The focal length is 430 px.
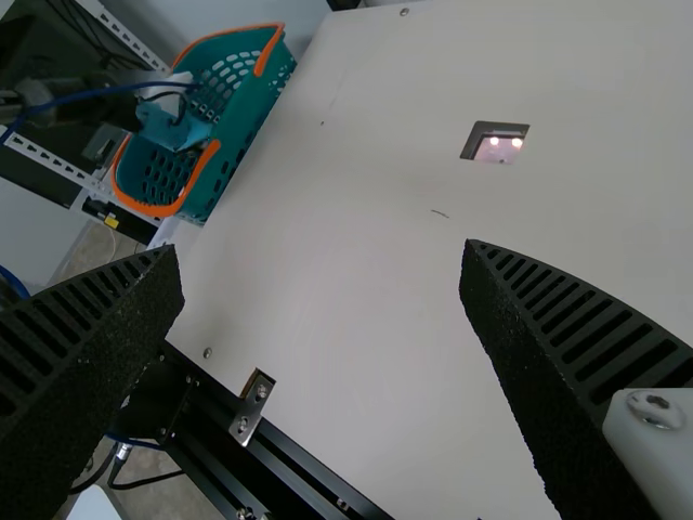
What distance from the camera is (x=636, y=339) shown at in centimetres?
7.3

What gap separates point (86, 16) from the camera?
41.92 inches

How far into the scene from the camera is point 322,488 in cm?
41.9

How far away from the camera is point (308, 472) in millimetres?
430

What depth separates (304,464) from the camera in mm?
431

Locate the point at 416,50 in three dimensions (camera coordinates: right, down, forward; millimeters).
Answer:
(95, -289, 584)

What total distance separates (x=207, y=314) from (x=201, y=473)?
20.1cm

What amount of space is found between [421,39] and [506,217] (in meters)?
0.316

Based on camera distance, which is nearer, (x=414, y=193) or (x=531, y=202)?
(x=531, y=202)

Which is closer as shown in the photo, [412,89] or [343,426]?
[343,426]

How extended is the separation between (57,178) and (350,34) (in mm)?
953

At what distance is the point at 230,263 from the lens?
1.992 feet

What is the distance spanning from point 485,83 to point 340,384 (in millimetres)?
382

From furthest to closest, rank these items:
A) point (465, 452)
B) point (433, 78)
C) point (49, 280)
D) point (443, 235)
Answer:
point (49, 280) → point (433, 78) → point (443, 235) → point (465, 452)

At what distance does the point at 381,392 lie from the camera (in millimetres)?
416

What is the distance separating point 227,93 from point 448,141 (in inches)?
22.60

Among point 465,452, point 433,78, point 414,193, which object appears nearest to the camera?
point 465,452

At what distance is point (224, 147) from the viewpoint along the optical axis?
656 millimetres

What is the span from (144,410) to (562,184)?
534 millimetres

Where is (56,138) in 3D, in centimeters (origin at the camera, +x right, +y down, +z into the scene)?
(-74.7, -31.2, 108.0)

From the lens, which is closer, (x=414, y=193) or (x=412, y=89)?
(x=414, y=193)

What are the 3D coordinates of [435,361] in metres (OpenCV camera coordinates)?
(0.083, 0.096, 0.401)

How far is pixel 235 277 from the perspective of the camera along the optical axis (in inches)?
23.24
